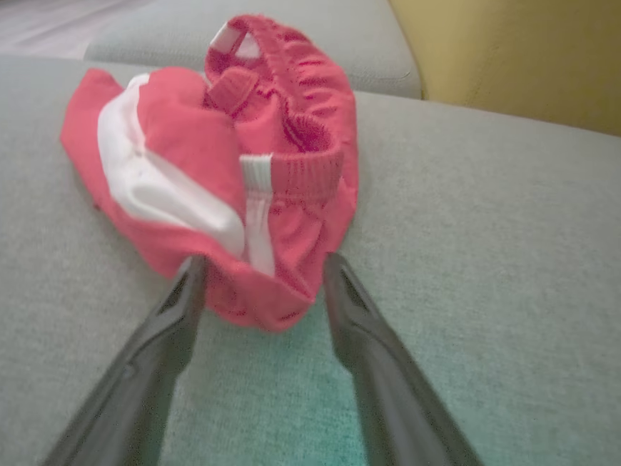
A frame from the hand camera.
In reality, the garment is 0.13 m wide.
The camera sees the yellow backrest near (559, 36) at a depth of 0.37 m.
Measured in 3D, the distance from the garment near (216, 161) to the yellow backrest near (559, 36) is 0.47 m.
